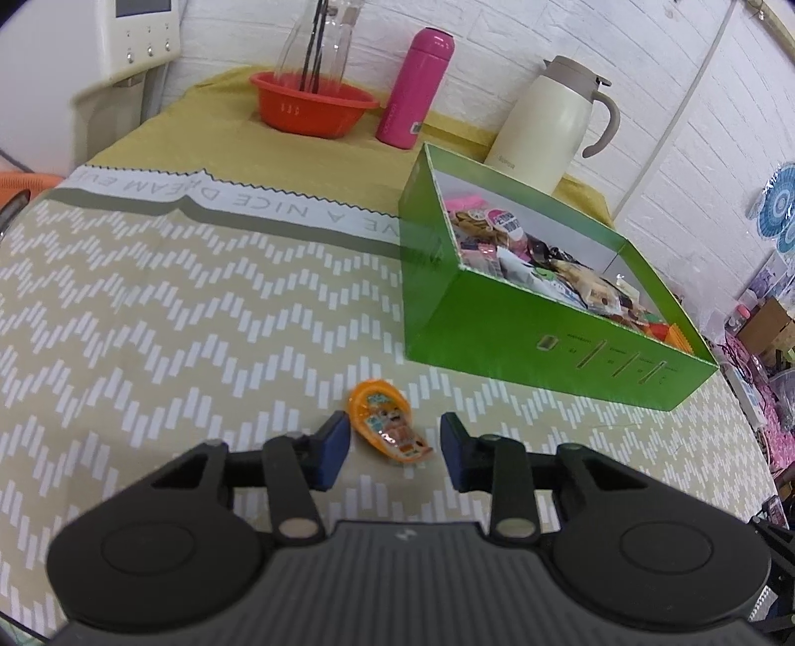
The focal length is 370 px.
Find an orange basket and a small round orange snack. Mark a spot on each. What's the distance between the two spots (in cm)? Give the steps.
Orange basket: at (285, 108), depth ≈ 37.5 cm
Small round orange snack: at (379, 413), depth ≈ 16.6 cm
Difference across the image ≈ 33.8 cm
Depth difference = 37.5 - 16.6 = 20.9 cm
Distance = √(difference across the image² + depth difference²) = √(33.8² + 20.9²) = 39.7 cm
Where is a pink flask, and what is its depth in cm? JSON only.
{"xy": [432, 48], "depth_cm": 40.4}
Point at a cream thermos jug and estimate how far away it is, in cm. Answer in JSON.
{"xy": [536, 144], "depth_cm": 50.3}
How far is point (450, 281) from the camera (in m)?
0.17
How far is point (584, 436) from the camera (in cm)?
22.1
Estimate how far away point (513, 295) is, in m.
0.18
